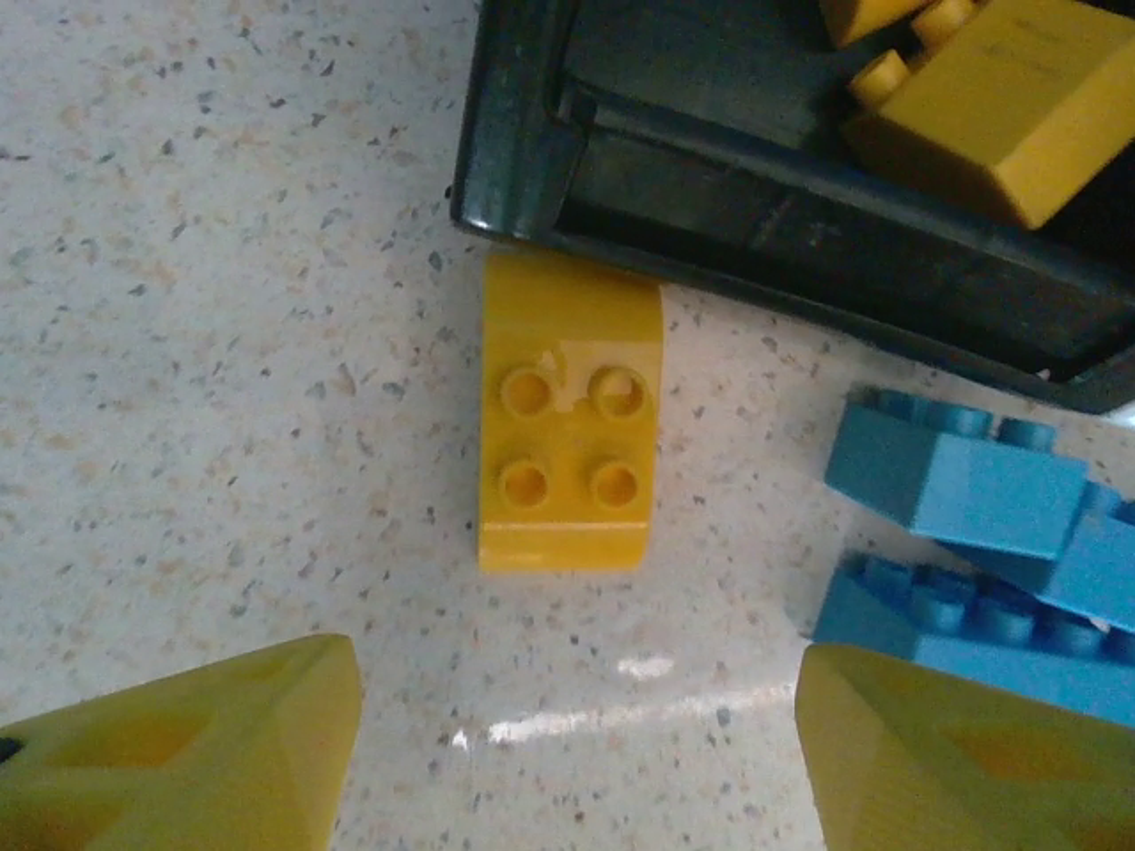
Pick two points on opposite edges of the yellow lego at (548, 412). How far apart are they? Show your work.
Real size ≈ 3.1 cm
Opposite edges: (483, 411), (657, 415)
Size in pixels = √((657 - 483)² + (415 - 411)²) = 174 px
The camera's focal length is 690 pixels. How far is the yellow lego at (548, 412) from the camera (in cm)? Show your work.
Distance from the camera = focal length × real size / size in pixels = 690 × 3.1 / 174 = 12.3 cm
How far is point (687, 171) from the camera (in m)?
0.093
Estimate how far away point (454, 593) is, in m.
0.146
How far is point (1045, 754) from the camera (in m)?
0.067
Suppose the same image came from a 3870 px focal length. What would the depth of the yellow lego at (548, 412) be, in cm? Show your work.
Distance from the camera = focal length × real size / size in pixels = 3870 × 3.1 / 174 = 68.9 cm
